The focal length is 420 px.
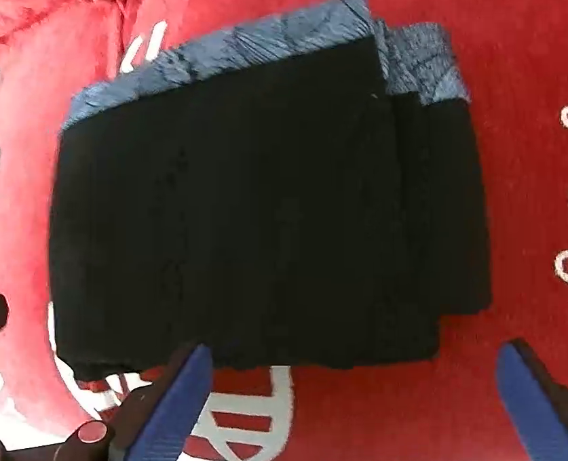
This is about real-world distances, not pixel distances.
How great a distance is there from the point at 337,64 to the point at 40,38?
19.30 inches

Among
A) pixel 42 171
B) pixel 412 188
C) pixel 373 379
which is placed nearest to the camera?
pixel 412 188

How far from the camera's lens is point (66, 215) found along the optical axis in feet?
0.875

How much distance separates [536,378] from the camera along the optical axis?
0.080 meters

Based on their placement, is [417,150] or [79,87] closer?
[417,150]

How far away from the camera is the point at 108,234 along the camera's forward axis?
0.807ft

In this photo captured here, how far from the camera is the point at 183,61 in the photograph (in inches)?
9.40

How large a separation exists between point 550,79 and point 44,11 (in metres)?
0.579

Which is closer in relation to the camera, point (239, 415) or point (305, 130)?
point (305, 130)

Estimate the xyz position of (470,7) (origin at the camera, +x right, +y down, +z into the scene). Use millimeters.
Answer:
(127, -162, 248)

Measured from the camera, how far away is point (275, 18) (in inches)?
8.42

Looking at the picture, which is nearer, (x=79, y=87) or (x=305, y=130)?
(x=305, y=130)

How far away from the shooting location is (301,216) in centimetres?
19.9

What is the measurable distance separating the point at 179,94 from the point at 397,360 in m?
0.188

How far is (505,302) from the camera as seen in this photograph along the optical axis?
0.712ft

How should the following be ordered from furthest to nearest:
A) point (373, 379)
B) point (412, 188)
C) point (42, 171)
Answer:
1. point (42, 171)
2. point (373, 379)
3. point (412, 188)

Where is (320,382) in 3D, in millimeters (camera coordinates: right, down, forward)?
(21, 97, 257)

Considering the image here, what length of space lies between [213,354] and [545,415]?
17.0 cm

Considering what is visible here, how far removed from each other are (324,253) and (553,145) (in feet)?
0.518

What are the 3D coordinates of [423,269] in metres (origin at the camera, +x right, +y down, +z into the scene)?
(0.064, 0.018, 0.185)

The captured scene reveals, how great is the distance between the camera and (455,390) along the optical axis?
22.7cm

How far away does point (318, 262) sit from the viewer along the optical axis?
0.633ft

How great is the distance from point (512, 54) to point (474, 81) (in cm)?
3.6
